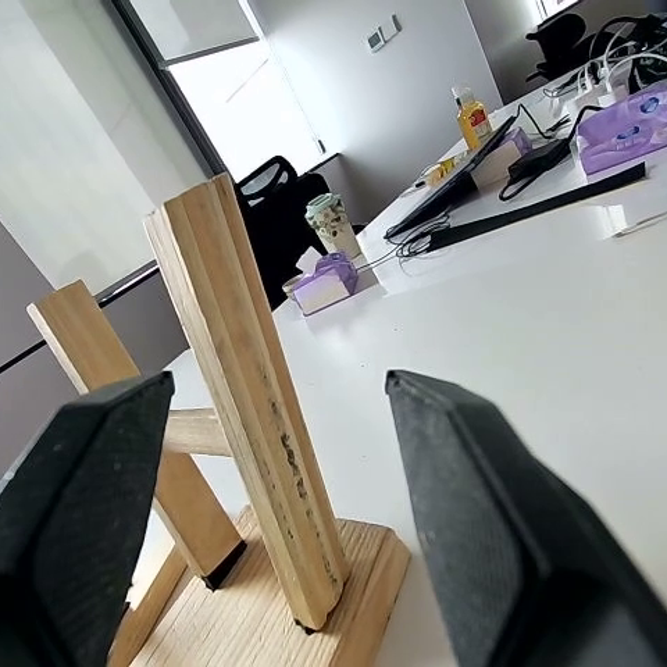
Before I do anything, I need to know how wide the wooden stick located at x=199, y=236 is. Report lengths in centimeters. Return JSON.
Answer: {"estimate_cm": 3.6}
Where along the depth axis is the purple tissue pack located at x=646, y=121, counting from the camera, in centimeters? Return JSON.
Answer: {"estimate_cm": 55.5}
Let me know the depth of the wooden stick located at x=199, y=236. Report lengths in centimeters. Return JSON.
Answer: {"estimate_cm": 15.9}
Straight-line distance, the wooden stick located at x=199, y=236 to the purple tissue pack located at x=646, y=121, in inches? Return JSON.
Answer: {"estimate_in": 27.4}
